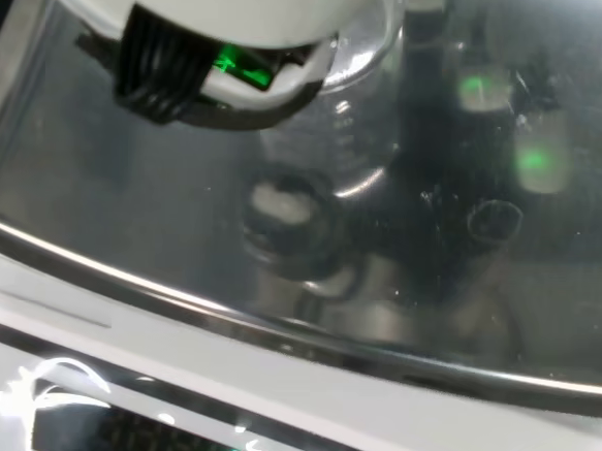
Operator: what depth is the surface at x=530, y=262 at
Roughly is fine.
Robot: ~15cm
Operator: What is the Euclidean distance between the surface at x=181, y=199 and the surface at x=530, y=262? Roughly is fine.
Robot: ~9cm
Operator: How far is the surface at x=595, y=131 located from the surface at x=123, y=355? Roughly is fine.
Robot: ~14cm
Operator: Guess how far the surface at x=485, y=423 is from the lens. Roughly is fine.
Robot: ~16cm
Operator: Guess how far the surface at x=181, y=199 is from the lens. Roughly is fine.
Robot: ~17cm
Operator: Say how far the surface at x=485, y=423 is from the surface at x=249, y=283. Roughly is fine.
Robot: ~7cm
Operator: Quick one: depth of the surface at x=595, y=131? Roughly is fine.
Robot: ~16cm
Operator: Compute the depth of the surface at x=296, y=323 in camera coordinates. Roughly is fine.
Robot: ~15cm
